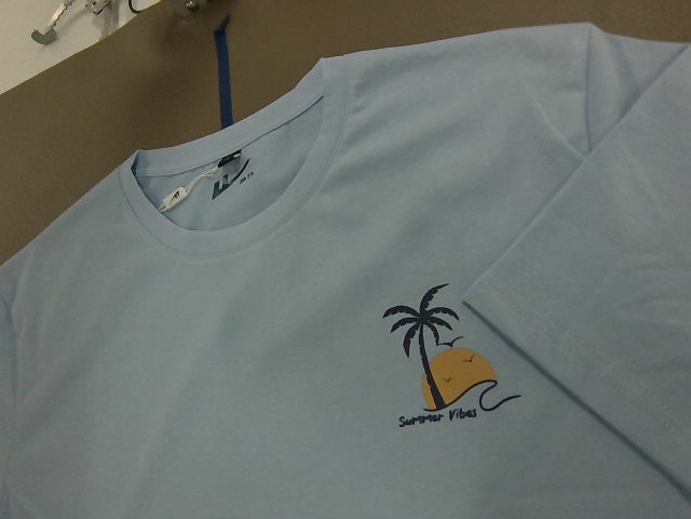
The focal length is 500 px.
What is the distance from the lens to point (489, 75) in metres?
0.298

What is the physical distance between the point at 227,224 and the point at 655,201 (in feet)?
0.832

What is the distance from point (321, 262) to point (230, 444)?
0.393 ft

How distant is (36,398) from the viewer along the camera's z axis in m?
0.364

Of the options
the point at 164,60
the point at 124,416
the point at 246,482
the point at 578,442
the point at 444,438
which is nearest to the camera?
the point at 578,442

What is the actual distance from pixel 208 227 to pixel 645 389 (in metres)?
0.274

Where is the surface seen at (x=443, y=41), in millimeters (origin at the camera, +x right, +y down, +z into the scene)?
(61, -137, 318)

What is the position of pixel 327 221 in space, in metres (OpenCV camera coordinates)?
(-0.012, -0.023, 0.312)

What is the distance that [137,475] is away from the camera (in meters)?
0.311

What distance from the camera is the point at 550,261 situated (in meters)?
0.254

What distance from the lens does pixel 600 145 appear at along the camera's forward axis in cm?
26.2

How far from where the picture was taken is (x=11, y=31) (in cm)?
73.3

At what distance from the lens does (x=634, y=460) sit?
8.56 inches

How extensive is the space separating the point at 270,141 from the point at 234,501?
0.748 feet

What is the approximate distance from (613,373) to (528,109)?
0.486 feet

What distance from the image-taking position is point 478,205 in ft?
0.909

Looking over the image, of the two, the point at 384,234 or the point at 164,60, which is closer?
the point at 384,234

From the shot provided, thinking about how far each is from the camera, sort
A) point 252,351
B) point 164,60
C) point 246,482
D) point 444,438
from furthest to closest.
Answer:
1. point 164,60
2. point 252,351
3. point 246,482
4. point 444,438

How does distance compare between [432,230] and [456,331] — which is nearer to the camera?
[456,331]

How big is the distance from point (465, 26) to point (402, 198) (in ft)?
0.392

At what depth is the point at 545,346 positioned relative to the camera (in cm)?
24.3

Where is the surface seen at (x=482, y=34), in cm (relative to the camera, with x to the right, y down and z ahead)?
(8.4, -13.8, 30.8)

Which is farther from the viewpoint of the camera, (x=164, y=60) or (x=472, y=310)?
(x=164, y=60)
